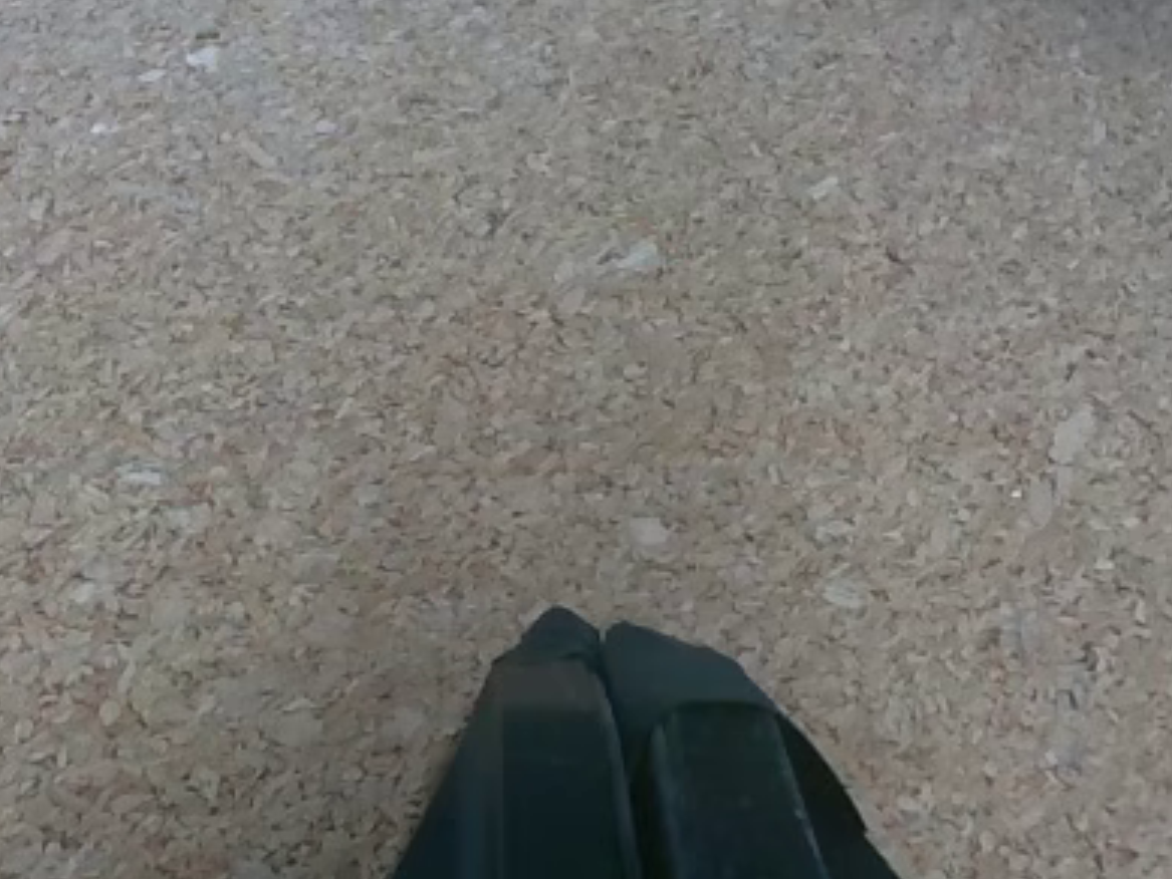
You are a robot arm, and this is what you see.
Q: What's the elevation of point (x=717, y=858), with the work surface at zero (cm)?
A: Measured up from the work surface, point (x=717, y=858) is at 3.2 cm.
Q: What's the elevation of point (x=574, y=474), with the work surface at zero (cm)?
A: Relative to the work surface, the height of point (x=574, y=474) is 0.0 cm.
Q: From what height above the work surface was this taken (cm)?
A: The lens's height over the work surface is 9.5 cm.
